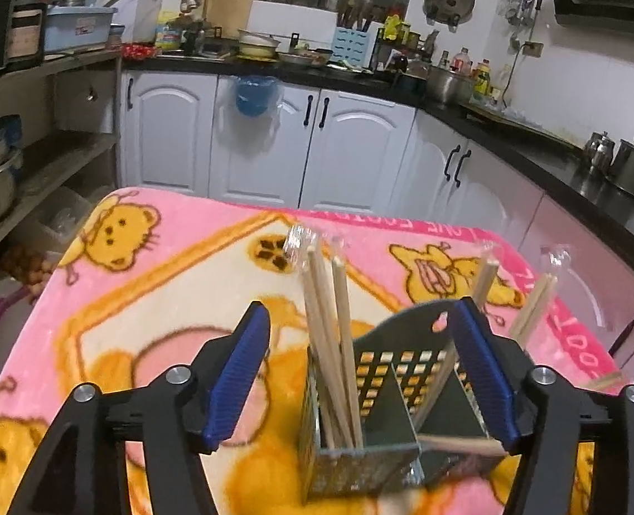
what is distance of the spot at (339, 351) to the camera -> Approx. 8 inches
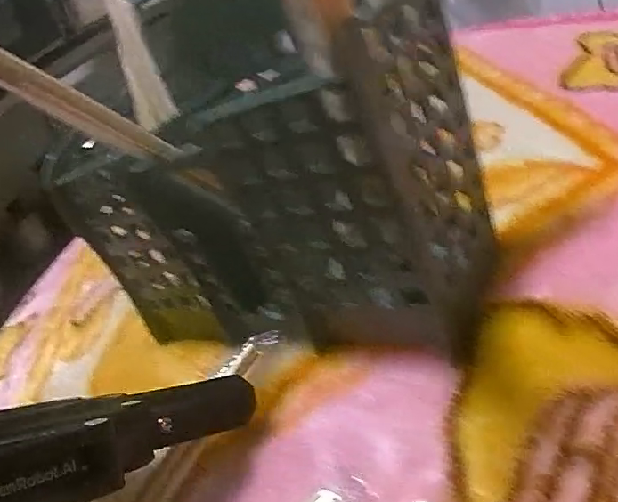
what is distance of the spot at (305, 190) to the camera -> Approx. 7 inches
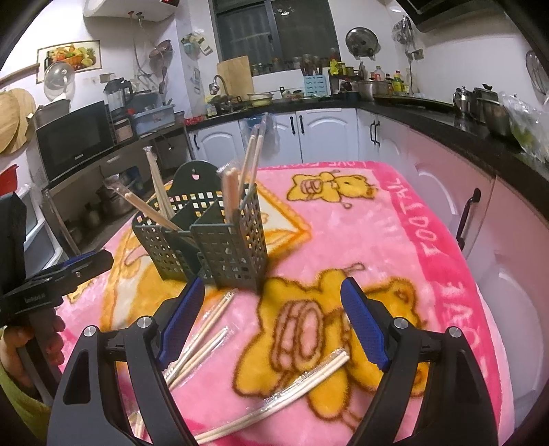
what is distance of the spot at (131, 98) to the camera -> Approx. 35 inches
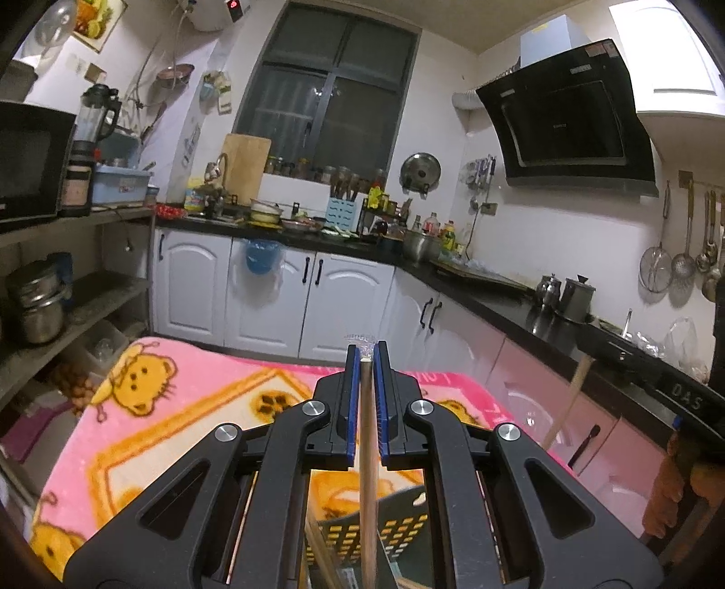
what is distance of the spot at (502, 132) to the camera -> Approx. 46 inches
